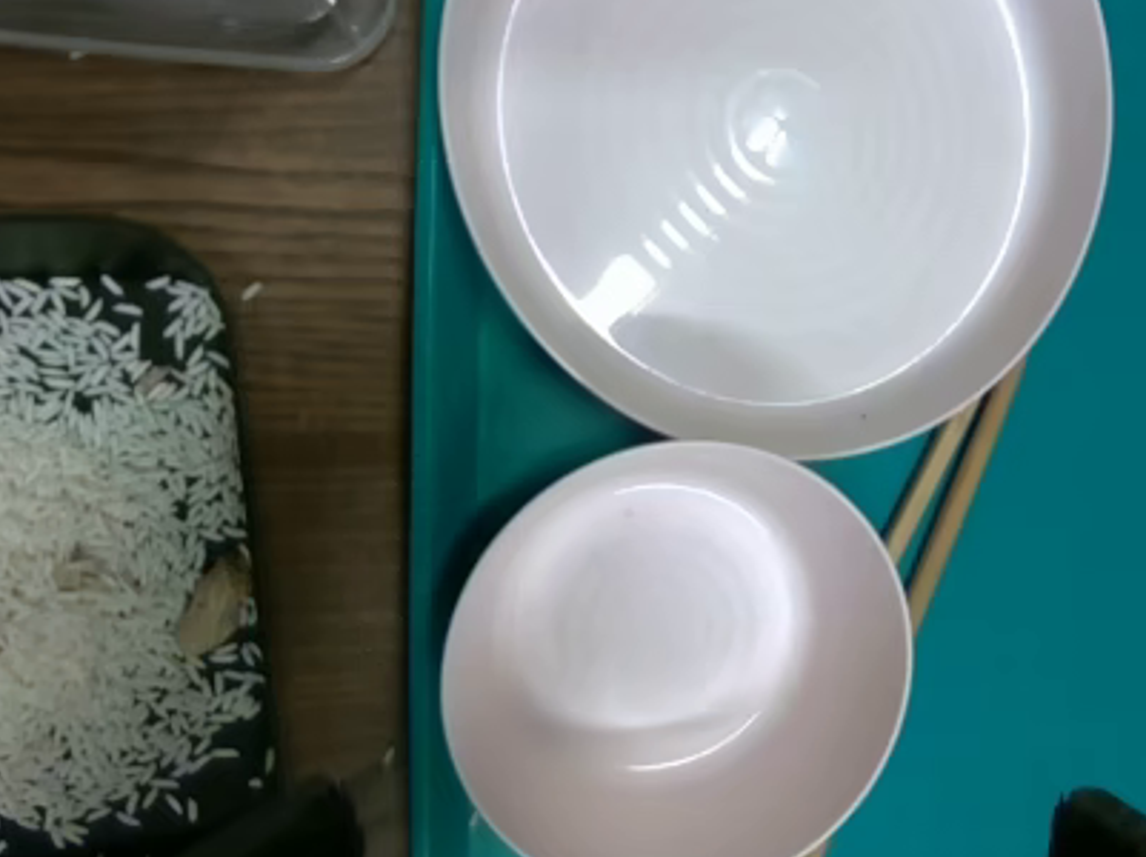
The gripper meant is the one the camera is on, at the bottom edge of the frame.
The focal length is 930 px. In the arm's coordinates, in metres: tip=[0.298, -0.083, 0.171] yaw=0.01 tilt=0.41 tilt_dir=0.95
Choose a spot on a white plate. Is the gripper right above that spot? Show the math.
White plate: at (778, 164)
Spot straight below the gripper: (554, 544)
Error right in the image ≈ 0.065 m
Error up in the image ≈ 0.105 m
Image right, in the arm's axes = (cos(yaw), sin(yaw)) = (cos(0.01), sin(0.01)) = (1.000, 0.010)
Image up, in the arm's axes = (-sin(yaw), cos(yaw)) = (-0.010, 1.000)
Move = error right × image right + error up × image up = 0.065 × (1.000, 0.010) + 0.105 × (-0.010, 1.000) = (0.064, 0.106) m
Target = tip + move = (0.298, -0.083) + (0.064, 0.106) = (0.362, 0.023) m
Length of the move = √(0.064² + 0.106²) = 0.124 m
Lined up (within 0.02 m)? 0.124 ≥ 0.02, so no
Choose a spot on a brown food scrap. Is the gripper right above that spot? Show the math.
Brown food scrap: at (207, 627)
Spot straight below the gripper: (554, 544)
Error right in the image ≈ -0.090 m
Error up in the image ≈ -0.020 m
Image right, in the arm's axes = (cos(yaw), sin(yaw)) = (cos(0.01), sin(0.01)) = (1.000, 0.010)
Image up, in the arm's axes = (-sin(yaw), cos(yaw)) = (-0.010, 1.000)
Move = error right × image right + error up × image up = -0.090 × (1.000, 0.010) + (-0.020) × (-0.010, 1.000) = (-0.090, -0.021) m
Target = tip + move = (0.298, -0.083) + (-0.090, -0.021) = (0.208, -0.104) m
Length of the move = √((-0.090)² + (-0.021)²) = 0.092 m
Lined up (within 0.02 m)? 0.092 ≥ 0.02, so no
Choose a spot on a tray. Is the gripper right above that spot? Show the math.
Tray: at (1121, 638)
Spot straight below the gripper: (554, 544)
Error right in the image ≈ 0.193 m
Error up in the image ≈ -0.042 m
Image right, in the arm's axes = (cos(yaw), sin(yaw)) = (cos(0.01), sin(0.01)) = (1.000, 0.010)
Image up, in the arm's axes = (-sin(yaw), cos(yaw)) = (-0.010, 1.000)
Move = error right × image right + error up × image up = 0.193 × (1.000, 0.010) + (-0.042) × (-0.010, 1.000) = (0.193, -0.040) m
Target = tip + move = (0.298, -0.083) + (0.193, -0.040) = (0.491, -0.123) m
Length of the move = √(0.193² + (-0.040)²) = 0.197 m
Lined up (within 0.02 m)? 0.197 ≥ 0.02, so no
